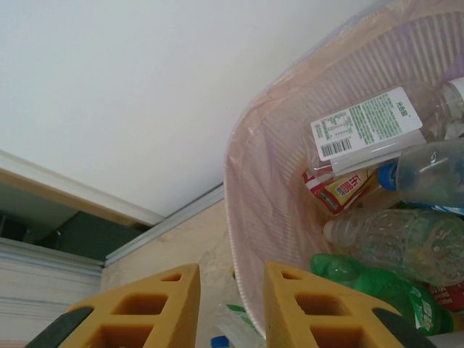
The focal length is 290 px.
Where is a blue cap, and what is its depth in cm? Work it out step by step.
Pixel: (388, 176)
Edges: (386, 188), (387, 163)
Span in the image = √((387 - 386)² + (188 - 163)²) = 25 px
True span ≈ 2.7 cm
Depth = focal length × true span / span in the image = 290 × 2.7 / 25 = 31.3 cm
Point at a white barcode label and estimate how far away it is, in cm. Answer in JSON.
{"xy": [366, 123], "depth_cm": 27.7}
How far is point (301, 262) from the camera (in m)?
0.308
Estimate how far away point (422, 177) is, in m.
0.229
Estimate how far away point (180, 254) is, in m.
0.740
